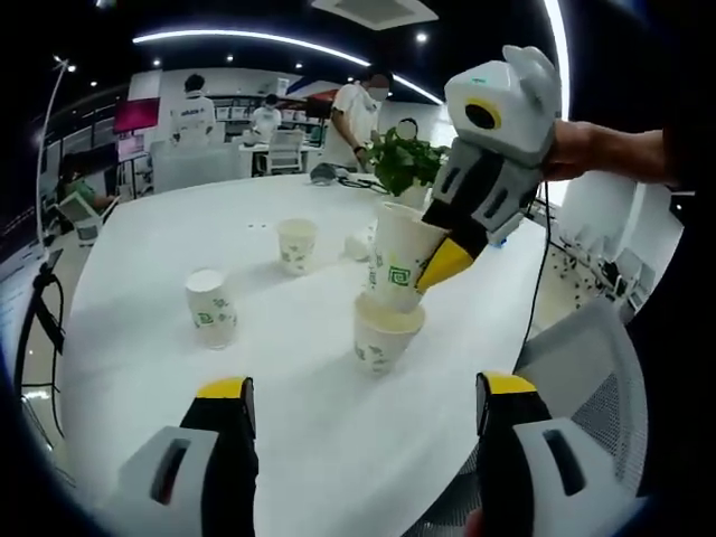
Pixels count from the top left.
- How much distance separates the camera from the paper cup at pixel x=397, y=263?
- 18.6 centimetres
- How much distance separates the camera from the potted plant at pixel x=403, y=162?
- 74.6 centimetres
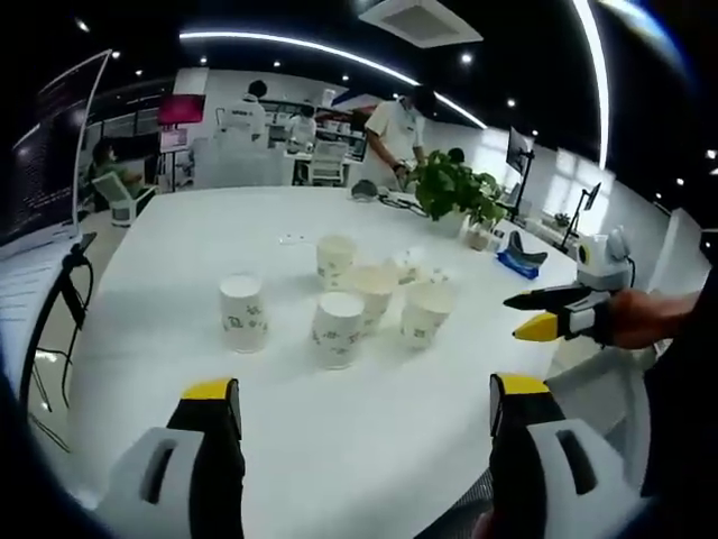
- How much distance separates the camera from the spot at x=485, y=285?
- 58.5 centimetres
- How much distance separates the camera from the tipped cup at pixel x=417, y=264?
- 48.5 centimetres
